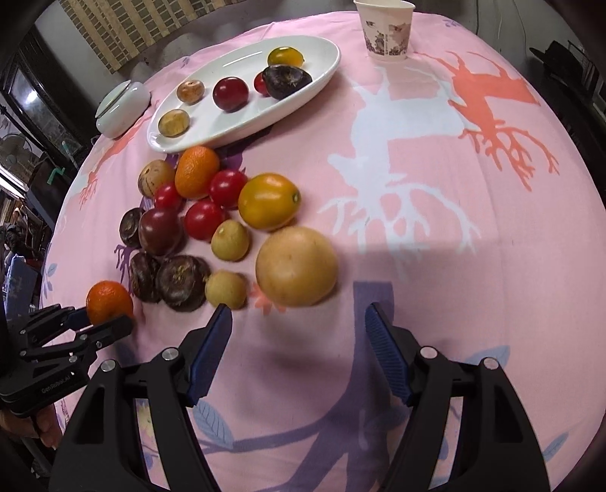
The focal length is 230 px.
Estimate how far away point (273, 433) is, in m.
0.11
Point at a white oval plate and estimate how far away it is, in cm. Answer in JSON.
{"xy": [213, 127], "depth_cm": 22.1}
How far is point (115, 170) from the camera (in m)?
0.28
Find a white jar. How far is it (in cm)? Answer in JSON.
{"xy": [125, 113], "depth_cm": 30.4}
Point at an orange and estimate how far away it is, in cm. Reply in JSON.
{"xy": [199, 163], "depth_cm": 16.1}
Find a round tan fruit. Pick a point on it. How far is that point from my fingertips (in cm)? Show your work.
Where the fingertips would meet: at (302, 311), depth ≈ 12.9 cm
Round tan fruit: at (297, 265), depth ≈ 11.6 cm
Ahead = object depth − fingertip depth = 11.6 − 12.9 = -1.3 cm
Right of the fingertips ≈ -0.2 cm
Down from the fingertips ≈ -2.8 cm
Distance = √(ahead² + right² + down²) = √((-1.3)² + (-0.2)² + (-2.8)²) = 3.1 cm
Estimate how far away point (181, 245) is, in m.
0.18
